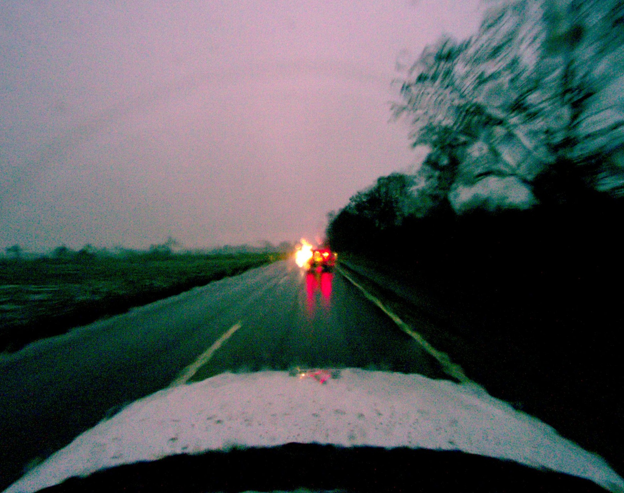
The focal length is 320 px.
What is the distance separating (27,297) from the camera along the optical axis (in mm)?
21153

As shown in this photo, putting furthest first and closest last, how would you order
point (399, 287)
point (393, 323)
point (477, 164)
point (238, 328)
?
point (477, 164), point (399, 287), point (393, 323), point (238, 328)

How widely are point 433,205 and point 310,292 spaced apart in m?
9.61

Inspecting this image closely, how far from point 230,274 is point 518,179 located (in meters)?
18.8

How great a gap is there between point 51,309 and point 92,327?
11.4m

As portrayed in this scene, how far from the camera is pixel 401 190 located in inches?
1467

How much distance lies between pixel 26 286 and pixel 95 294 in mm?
15974

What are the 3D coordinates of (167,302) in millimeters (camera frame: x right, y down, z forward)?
(-4891, 1869, 10945)

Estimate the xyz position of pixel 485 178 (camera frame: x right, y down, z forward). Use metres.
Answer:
(8.43, -3.23, 15.74)

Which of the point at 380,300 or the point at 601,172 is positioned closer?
the point at 380,300

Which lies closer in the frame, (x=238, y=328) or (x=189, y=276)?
(x=238, y=328)

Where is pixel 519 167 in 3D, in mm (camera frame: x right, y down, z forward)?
(9972, -3720, 15617)

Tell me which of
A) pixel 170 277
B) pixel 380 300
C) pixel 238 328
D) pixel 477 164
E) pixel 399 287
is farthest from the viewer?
pixel 170 277

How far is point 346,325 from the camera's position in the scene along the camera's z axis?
254 inches

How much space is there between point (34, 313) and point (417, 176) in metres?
26.9

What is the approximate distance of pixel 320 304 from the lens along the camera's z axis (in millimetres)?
21648

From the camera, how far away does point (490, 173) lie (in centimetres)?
1575

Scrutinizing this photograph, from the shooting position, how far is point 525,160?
14.9m

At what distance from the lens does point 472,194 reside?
18723 millimetres

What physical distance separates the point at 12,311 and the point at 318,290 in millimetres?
16039

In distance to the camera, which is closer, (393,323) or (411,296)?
(393,323)

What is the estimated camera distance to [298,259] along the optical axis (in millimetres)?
21848

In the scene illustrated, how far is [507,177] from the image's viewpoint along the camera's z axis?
17.9 meters
